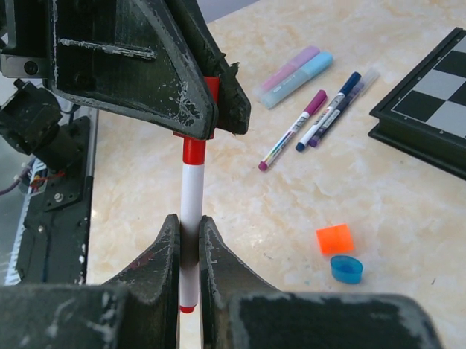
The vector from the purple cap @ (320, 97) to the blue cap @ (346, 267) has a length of 24cm.
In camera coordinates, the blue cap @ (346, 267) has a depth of 28cm.
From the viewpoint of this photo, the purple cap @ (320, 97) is 42cm away.
